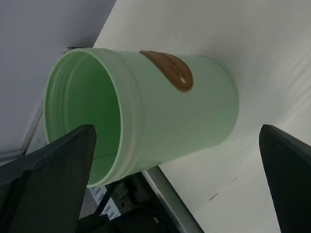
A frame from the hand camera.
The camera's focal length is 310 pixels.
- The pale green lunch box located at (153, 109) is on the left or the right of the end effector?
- Should be left.
